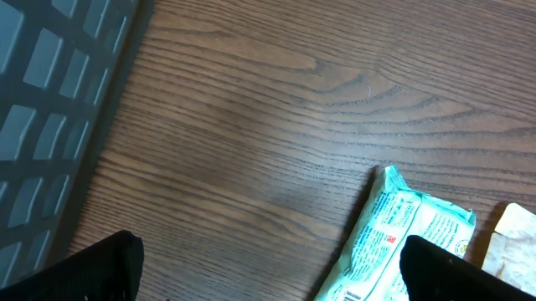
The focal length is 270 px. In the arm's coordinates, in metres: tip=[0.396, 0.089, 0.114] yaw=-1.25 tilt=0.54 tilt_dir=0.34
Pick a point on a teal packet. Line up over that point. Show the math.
Teal packet: at (403, 212)
Where the gripper would land: (269, 207)
Gap right in the image ≈ 0.091 m
Gap up in the image ≈ 0.000 m
Image right, in the arm's axes = (cos(yaw), sin(yaw)) = (cos(-1.25), sin(-1.25)) = (0.315, -0.949)
Image up, in the arm's axes = (-sin(yaw), cos(yaw)) = (0.949, 0.315)
Move = gap right × image right + gap up × image up = 0.091 × (0.315, -0.949) + 0.000 × (0.949, 0.315) = (0.029, -0.086) m
Target = tip + move = (0.396, 0.089) + (0.029, -0.086) = (0.425, 0.003) m
Distance to move = √(0.029² + (-0.086)²) = 0.091 m
Lined up before moving (within 0.02 m)? 0.091 ≥ 0.02, so no
